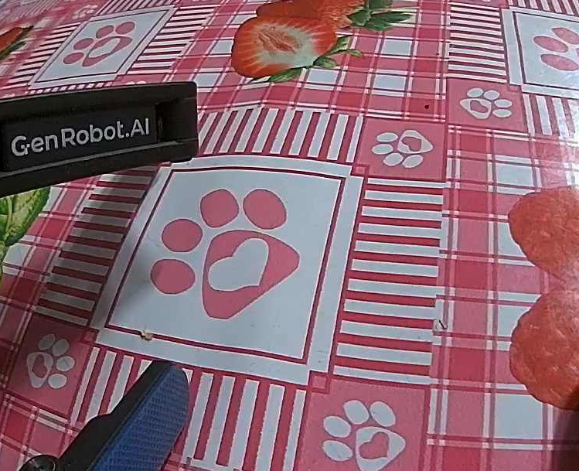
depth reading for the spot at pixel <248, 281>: 136 millimetres
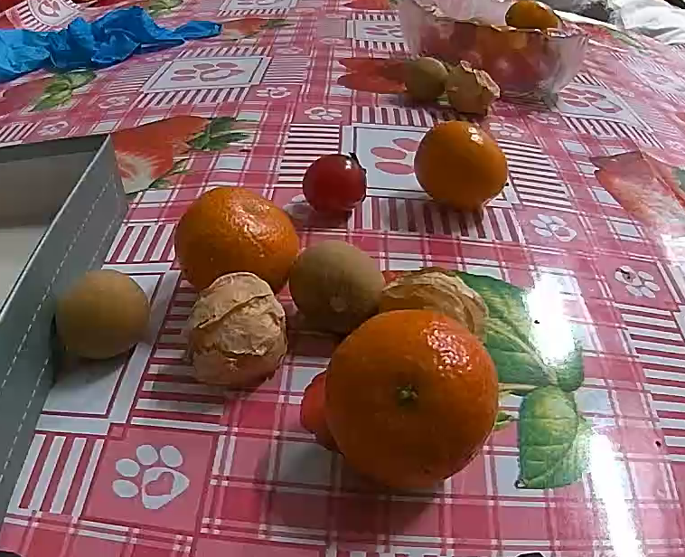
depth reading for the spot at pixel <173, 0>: 556 millimetres
